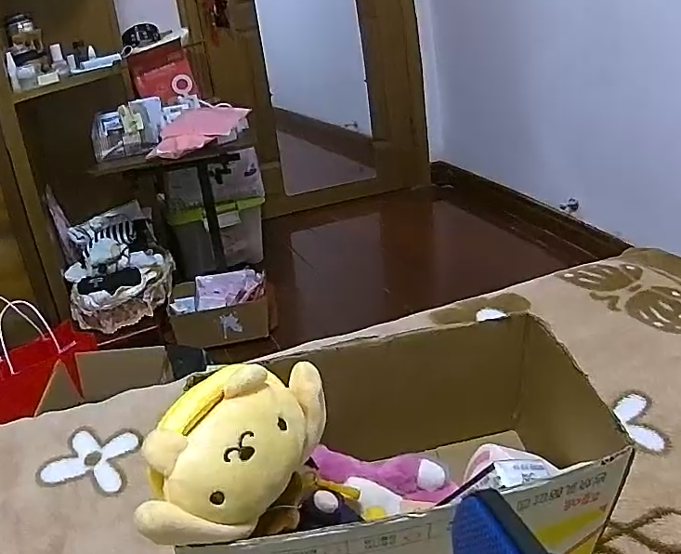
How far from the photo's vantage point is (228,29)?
1829mm

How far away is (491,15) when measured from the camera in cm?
182.8

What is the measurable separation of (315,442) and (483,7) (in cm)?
195.8

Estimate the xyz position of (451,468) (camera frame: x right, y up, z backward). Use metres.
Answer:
(0.086, -0.137, -0.402)

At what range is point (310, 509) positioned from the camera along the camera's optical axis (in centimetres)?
28.2

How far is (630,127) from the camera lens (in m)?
1.47

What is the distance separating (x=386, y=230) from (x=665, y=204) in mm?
998

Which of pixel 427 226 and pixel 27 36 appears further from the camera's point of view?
pixel 427 226

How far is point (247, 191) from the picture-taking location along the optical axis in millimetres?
1667

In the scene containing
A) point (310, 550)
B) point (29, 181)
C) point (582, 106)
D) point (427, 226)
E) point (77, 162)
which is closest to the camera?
point (310, 550)

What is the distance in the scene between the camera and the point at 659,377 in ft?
1.53

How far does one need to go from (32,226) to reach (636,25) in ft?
5.45

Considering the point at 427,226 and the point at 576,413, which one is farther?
the point at 427,226

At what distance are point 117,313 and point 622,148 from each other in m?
1.46

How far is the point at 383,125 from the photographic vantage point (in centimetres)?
225.0

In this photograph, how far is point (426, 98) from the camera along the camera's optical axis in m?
2.36

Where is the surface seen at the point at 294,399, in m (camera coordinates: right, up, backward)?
(-0.022, -0.059, -0.275)

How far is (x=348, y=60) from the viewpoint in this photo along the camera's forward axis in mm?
2117

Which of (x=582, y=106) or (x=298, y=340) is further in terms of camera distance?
(x=582, y=106)

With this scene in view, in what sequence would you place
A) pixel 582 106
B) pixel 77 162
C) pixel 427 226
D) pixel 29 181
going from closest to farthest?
pixel 29 181 < pixel 77 162 < pixel 582 106 < pixel 427 226

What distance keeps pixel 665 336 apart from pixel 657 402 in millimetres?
116

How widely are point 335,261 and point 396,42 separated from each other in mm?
946

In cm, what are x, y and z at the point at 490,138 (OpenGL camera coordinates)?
(57.6, 51.7, -208.0)
